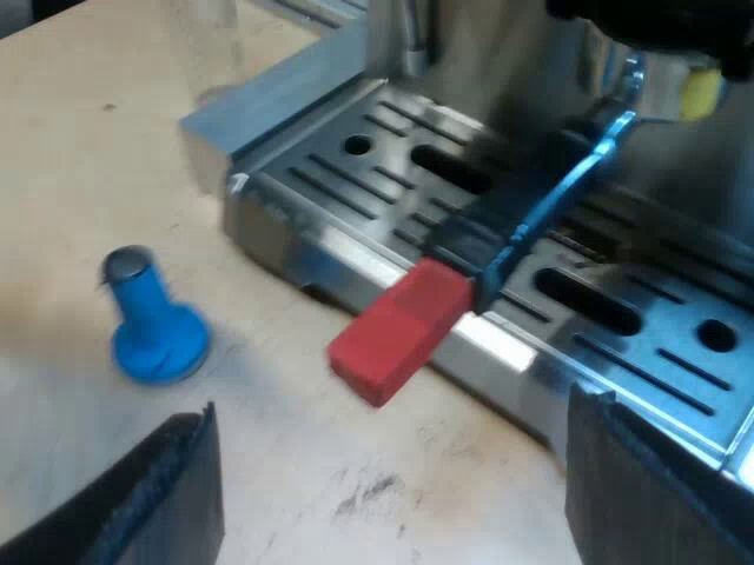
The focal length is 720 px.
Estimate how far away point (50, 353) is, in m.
0.401
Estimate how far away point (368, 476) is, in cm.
34.7
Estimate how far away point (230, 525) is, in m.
0.334
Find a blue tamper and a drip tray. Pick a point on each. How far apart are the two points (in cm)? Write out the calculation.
Blue tamper: at (160, 341), depth ≈ 37.3 cm
Drip tray: at (610, 306), depth ≈ 34.0 cm
Offset across the image ≈ 22.3 cm
Depth offset = 37.3 - 34.0 = 3.3 cm
Straight-line distance = √(offset across the image² + depth offset²) = √(22.3² + 3.3²) = 22.5 cm
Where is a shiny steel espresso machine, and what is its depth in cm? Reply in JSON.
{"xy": [338, 158], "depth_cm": 41.3}
